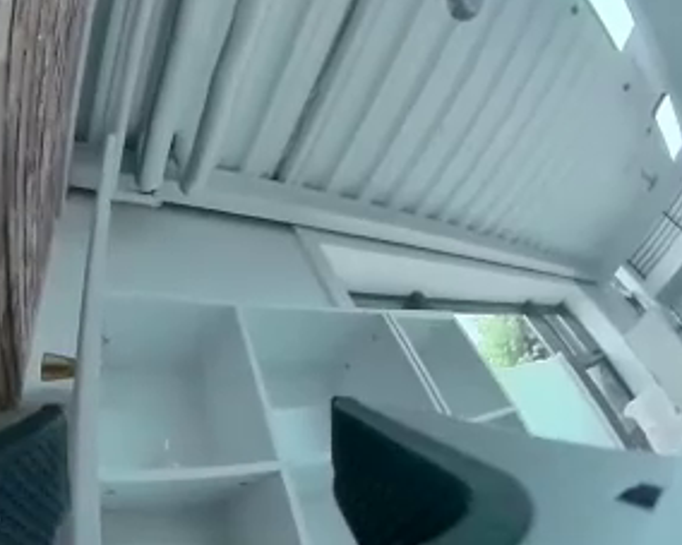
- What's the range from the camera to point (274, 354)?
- 0.877 m.
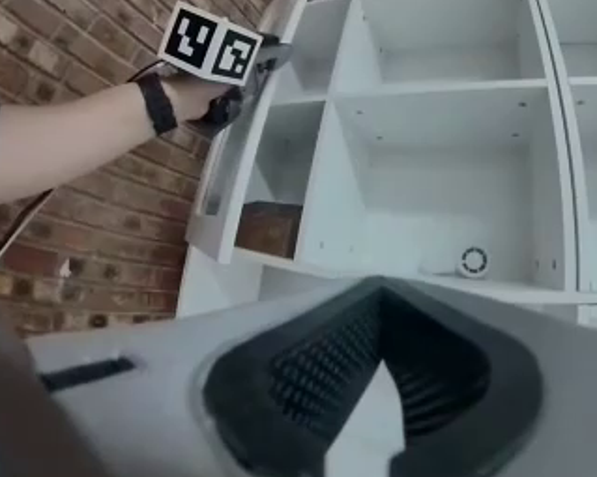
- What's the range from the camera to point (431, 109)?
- 0.432 m.
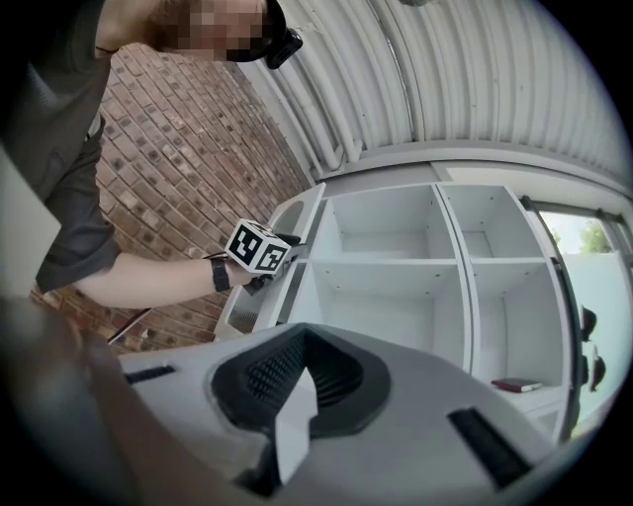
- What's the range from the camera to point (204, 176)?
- 0.520 m.
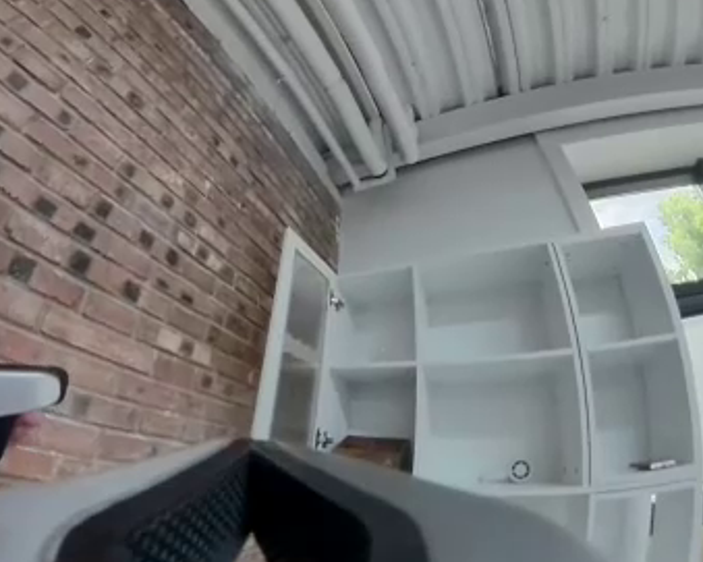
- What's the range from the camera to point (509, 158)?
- 1.509 m.
